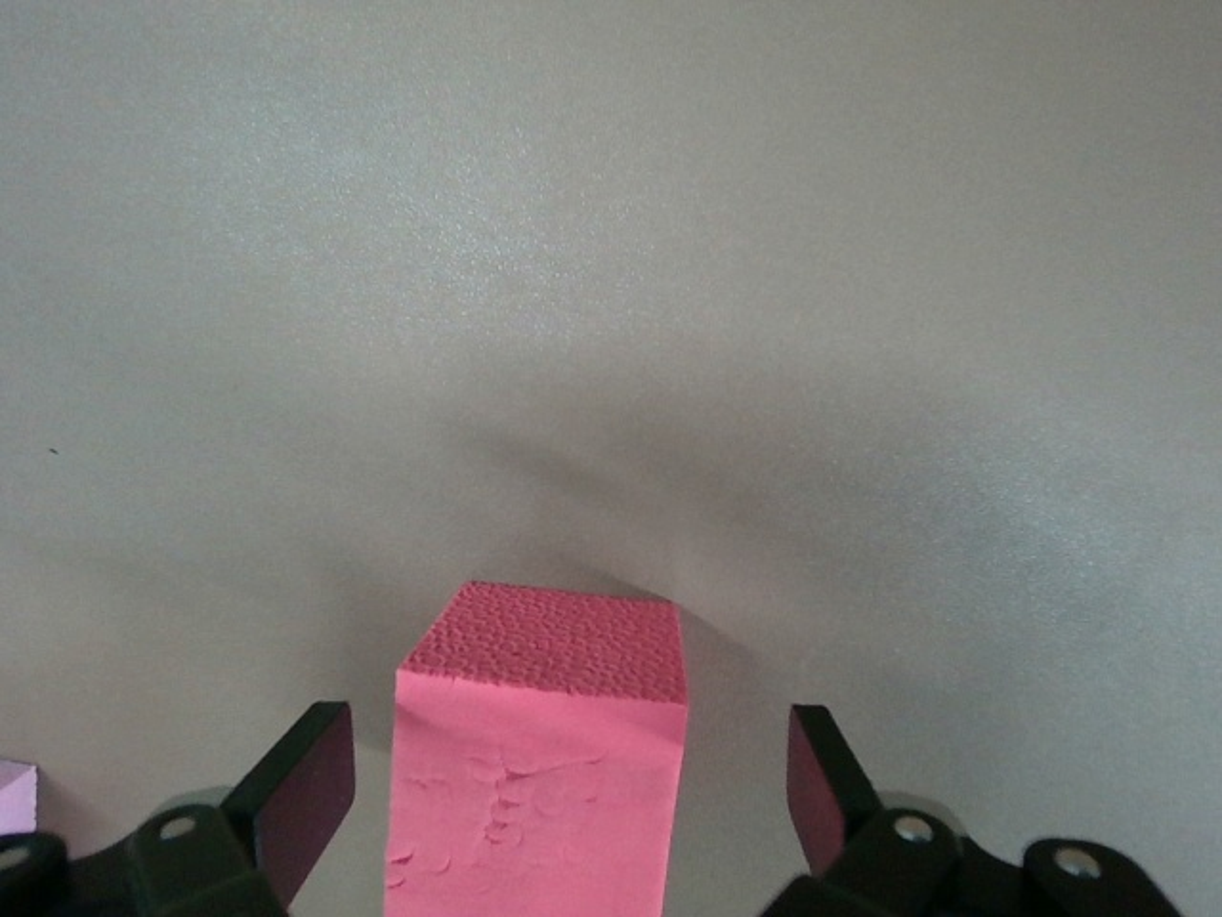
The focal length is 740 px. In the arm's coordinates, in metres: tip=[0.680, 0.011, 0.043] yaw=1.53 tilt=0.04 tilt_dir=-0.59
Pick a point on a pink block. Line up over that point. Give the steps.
Pink block: at (541, 698)
Where the gripper would land: (570, 746)
Error right in the image ≈ -0.005 m
Error up in the image ≈ 0.017 m
Image right, in the arm's axes = (cos(yaw), sin(yaw)) = (cos(1.53), sin(1.53)) = (0.041, 0.999)
Image up, in the arm's axes = (-sin(yaw), cos(yaw)) = (-0.999, 0.041)
Move = error right · image right + error up · image up = -0.005 · (0.041, 0.999) + 0.017 · (-0.999, 0.041) = (-0.017, -0.004) m
Target = tip + move = (0.680, 0.011) + (-0.017, -0.004) = (0.663, 0.007) m
Distance to move = √((-0.017)² + (-0.004)²) = 0.017 m
Lined up before moving (within 0.02 m)? 0.017 < 0.02, so yes
